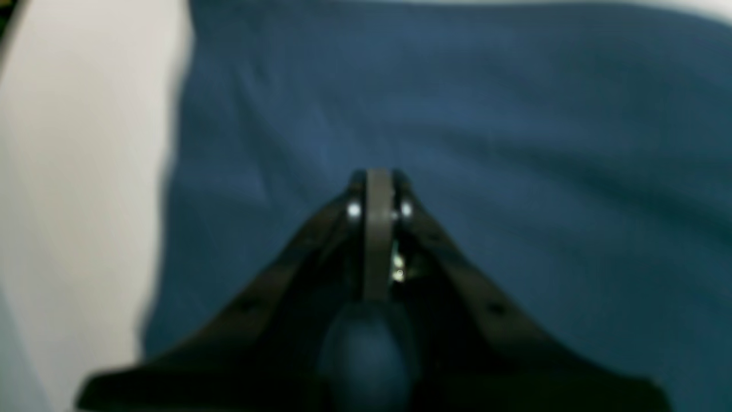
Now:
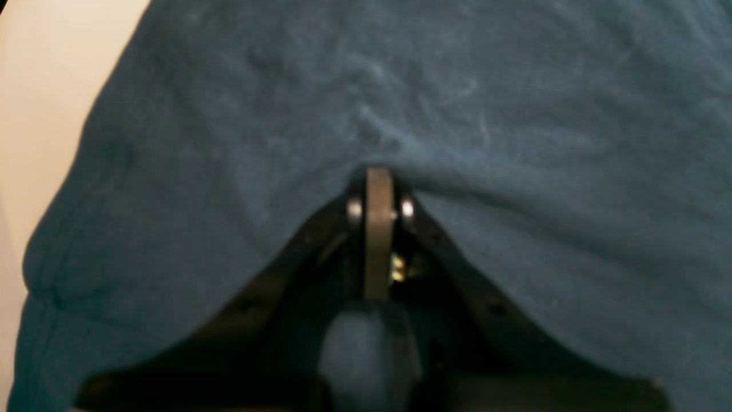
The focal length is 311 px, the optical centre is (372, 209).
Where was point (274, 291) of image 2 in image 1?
on the gripper
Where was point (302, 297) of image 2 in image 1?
on the gripper
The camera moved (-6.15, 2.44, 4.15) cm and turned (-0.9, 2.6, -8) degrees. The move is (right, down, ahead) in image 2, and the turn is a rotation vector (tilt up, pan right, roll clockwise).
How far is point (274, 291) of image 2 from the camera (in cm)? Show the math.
In image 1: it moves with the camera, so can't triangulate
Estimated depth ≈ 6.6 cm
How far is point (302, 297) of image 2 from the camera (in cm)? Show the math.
In image 1: it moves with the camera, so can't triangulate
Estimated depth ≈ 7.2 cm
